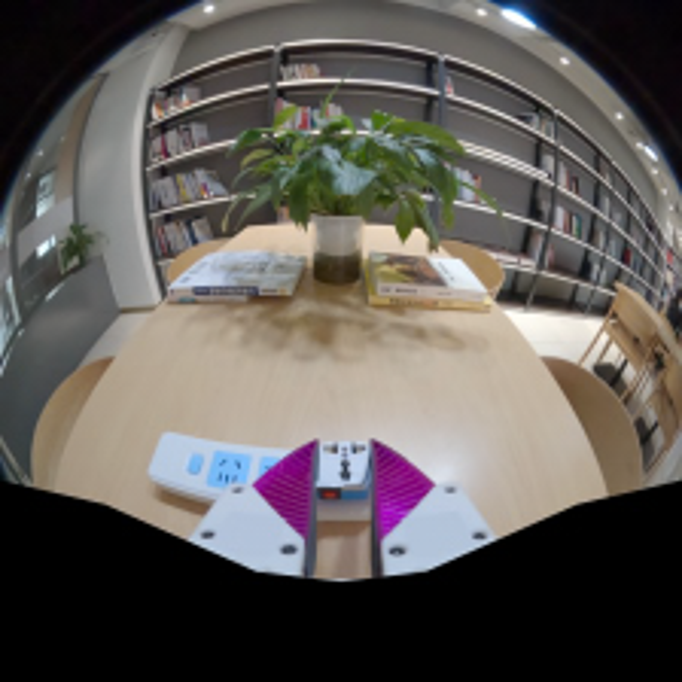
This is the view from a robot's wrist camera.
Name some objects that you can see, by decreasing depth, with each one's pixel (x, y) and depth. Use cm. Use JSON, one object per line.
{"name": "wooden chair", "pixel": [479, 263], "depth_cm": 81.1}
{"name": "wooden chair", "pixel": [190, 257], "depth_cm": 74.3}
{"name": "book", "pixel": [245, 272], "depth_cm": 46.9}
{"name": "book", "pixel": [391, 275], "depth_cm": 44.6}
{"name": "book", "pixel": [372, 296], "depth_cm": 43.2}
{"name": "white power strip", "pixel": [187, 467], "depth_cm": 17.0}

